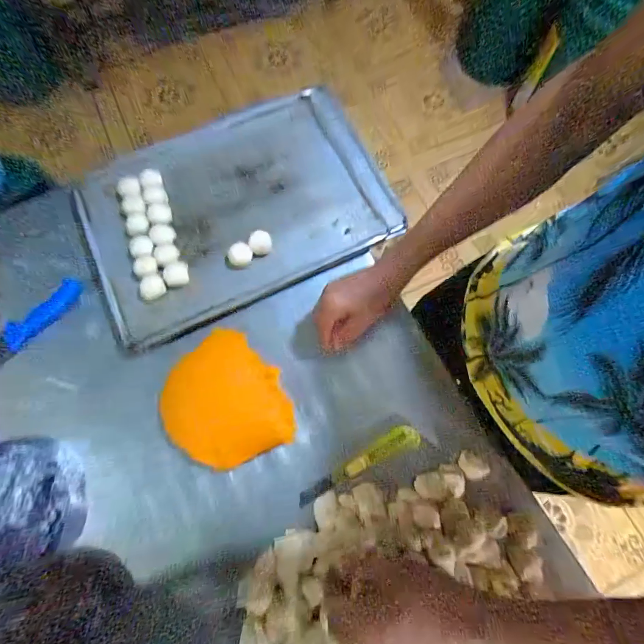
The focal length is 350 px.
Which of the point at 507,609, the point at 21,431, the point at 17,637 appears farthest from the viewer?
the point at 21,431

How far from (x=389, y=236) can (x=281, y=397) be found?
31.5 cm

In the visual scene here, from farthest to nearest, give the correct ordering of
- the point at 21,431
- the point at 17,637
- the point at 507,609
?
the point at 21,431 → the point at 17,637 → the point at 507,609

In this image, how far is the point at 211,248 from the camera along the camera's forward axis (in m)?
0.560

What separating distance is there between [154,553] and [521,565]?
0.485 metres

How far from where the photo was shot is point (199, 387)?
49.5 centimetres

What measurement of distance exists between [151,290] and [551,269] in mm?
516

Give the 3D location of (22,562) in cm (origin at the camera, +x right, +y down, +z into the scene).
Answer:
(-37.2, 29.8, 43.0)

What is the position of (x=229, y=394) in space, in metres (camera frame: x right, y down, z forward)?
(-0.135, 0.105, 0.503)

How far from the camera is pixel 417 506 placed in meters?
0.451

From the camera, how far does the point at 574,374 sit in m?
0.299

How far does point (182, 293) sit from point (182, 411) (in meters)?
0.181

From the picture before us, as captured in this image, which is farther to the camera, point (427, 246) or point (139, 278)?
point (139, 278)

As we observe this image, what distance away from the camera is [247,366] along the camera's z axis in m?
0.521

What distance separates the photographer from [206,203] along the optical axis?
0.586 m

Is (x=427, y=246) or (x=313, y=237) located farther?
(x=313, y=237)

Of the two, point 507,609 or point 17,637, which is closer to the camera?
point 507,609

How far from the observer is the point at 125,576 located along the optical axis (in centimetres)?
45.6

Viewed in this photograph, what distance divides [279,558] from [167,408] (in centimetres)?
24.1

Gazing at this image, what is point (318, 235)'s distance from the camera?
57.5 centimetres

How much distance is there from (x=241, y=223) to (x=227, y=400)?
0.289 m

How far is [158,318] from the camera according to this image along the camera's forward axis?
1.729 ft

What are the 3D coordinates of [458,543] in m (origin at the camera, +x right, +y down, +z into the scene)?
(0.164, 0.268, 0.418)
